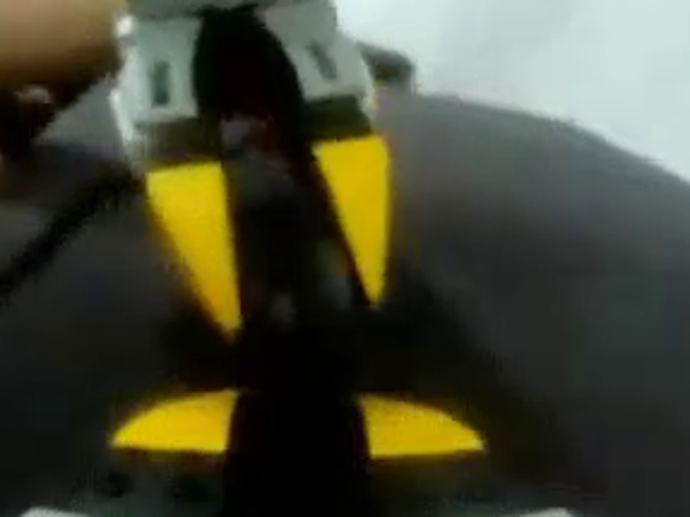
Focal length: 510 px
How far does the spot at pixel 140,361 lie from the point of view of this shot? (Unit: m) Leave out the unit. 0.141
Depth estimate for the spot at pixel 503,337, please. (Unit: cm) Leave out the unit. 19.0
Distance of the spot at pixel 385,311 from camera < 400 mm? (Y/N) Y
